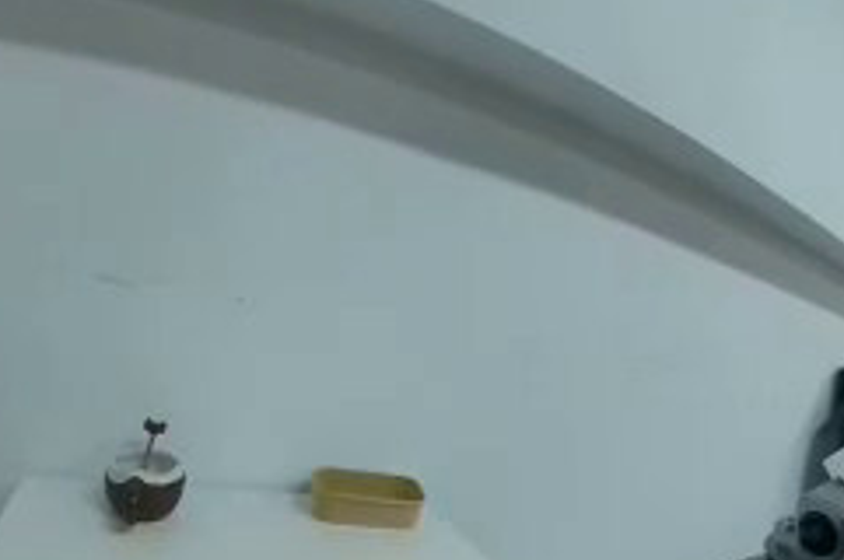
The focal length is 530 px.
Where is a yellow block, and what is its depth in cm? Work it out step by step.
Pixel: (362, 495)
Edge pixels: (302, 492), (420, 506)
Size in pixels = √((420 - 302)² + (506 - 492)²) = 119 px
Actual size ≈ 17.8 cm
Distance from the camera = focal length · actual size / size in pixels = 530 · 17.8 / 119 = 79.3 cm
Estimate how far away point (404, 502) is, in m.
0.78
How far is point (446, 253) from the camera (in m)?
0.90
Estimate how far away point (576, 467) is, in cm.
112.7
